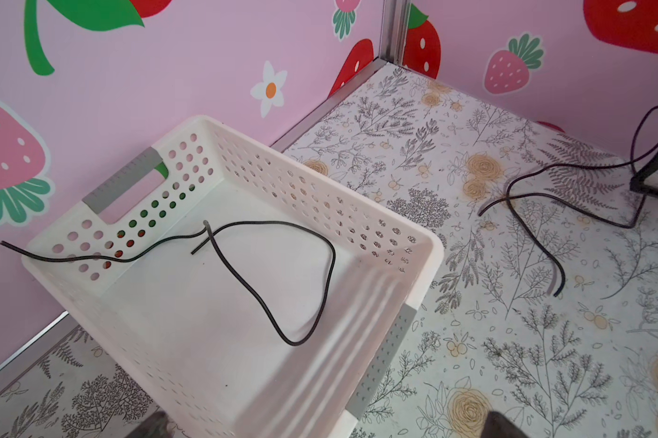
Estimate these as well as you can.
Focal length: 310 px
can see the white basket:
True
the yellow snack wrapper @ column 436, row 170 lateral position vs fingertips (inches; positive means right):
Yellow snack wrapper not found
